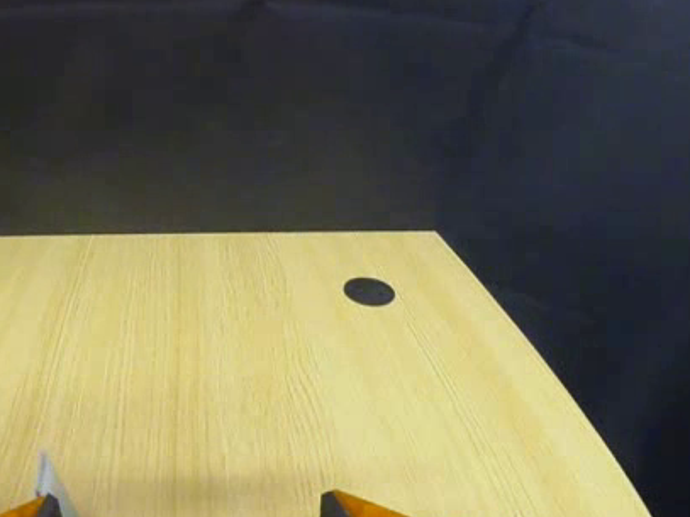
**Estimate depth: point [426, 163]. Measure in cm. Answer in a sentence.**
Point [426, 163] appears at a camera distance of 66.6 centimetres.

**point [345, 217] vs point [273, 339], which is further away
Answer in a sentence.**
Of the pair point [345, 217] and point [273, 339], the one farther out is point [345, 217].

**Which object has the greater depth, point [439, 322] or point [421, 229]? Answer in a sentence.**
Of point [439, 322] and point [421, 229], the camera is farther from point [421, 229].

**distance from point [439, 322] to point [421, 229] in cm? Answer in a sentence.**
distance from point [439, 322] to point [421, 229] is roughly 22.9 centimetres

**Guess how far point [58, 170] is from the lens. Measure in cm. Answer in a sentence.**
The estimated depth of point [58, 170] from the camera is 54.1 centimetres.

**Let me know the depth of point [136, 270]. Measure in cm. Answer in a sentence.**
The depth at point [136, 270] is 54.8 centimetres.

**How far is point [273, 339] from point [58, 170] in cm? Answer in a sentence.**
As the crow flies, point [273, 339] to point [58, 170] is 32.6 centimetres.

